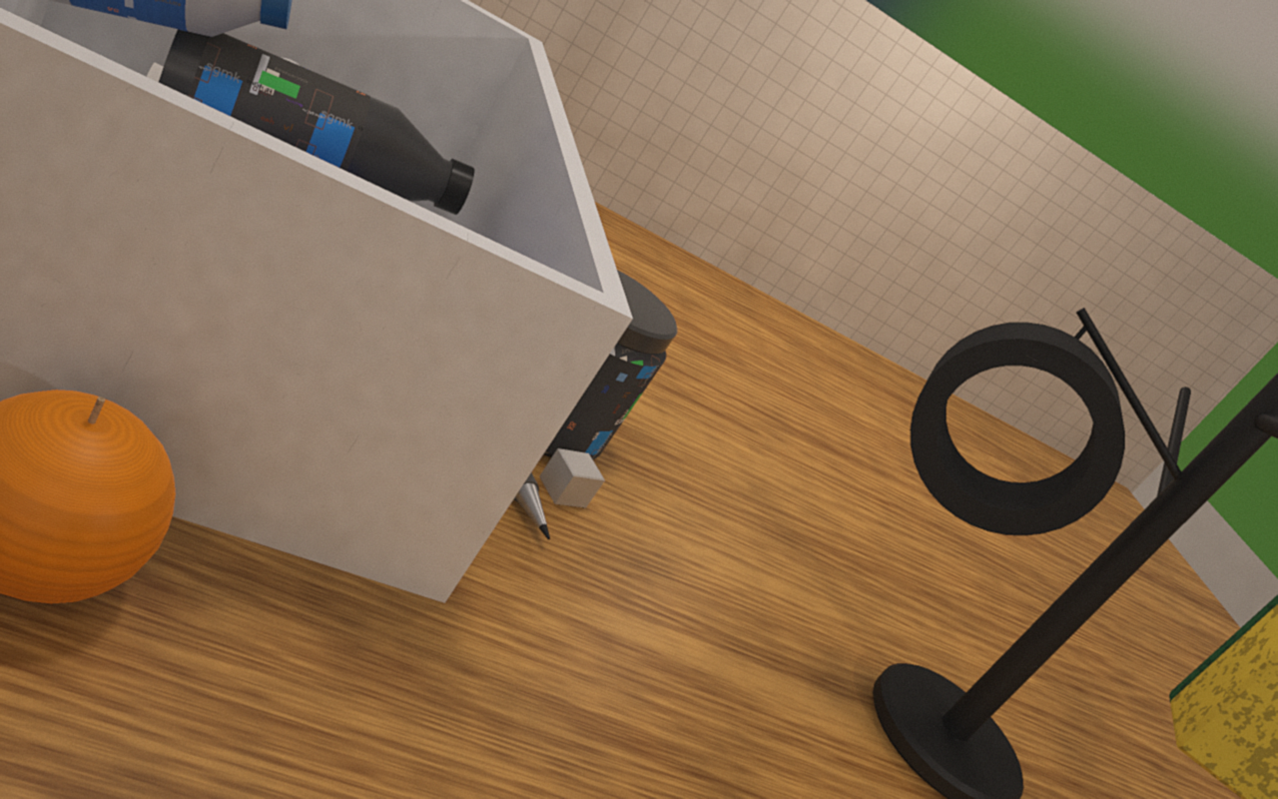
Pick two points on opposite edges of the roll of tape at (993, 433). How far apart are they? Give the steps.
Actual span ~ 10.3 cm
Endpoints: (910, 447), (1121, 412)
Apparent span = sqrt((1121 - 910)**2 + (447 - 412)**2) = 214 px
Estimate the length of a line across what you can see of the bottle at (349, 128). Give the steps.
Actual span ~ 17.0 cm
Endpoints: (171, 45), (471, 186)
Apparent span = sqrt((471 - 171)**2 + (186 - 45)**2) = 331 px
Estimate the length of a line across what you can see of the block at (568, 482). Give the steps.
Actual span ~ 3.6 cm
Endpoints: (554, 504), (588, 454)
Apparent span = sqrt((588 - 554)**2 + (504 - 454)**2) = 60 px
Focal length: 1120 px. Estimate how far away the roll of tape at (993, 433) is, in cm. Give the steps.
Distance from the camera = focal length * actual span / apparent span = 1120 * 10.3 / 214 = 53.9 cm
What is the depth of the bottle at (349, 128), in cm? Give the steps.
Distance from the camera = focal length * actual span / apparent span = 1120 * 17.0 / 331 = 57.5 cm
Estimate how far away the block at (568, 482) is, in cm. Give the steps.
Distance from the camera = focal length * actual span / apparent span = 1120 * 3.6 / 60 = 67.2 cm
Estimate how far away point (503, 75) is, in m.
0.785
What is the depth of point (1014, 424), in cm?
136.2
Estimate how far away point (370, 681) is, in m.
0.462
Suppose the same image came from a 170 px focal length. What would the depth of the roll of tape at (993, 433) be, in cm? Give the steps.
Distance from the camera = focal length * actual span / apparent span = 170 * 10.3 / 214 = 8.2 cm
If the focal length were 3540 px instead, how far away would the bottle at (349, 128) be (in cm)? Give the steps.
Distance from the camera = focal length * actual span / apparent span = 3540 * 17.0 / 331 = 181.8 cm
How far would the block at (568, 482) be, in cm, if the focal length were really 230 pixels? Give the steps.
Distance from the camera = focal length * actual span / apparent span = 230 * 3.6 / 60 = 13.8 cm
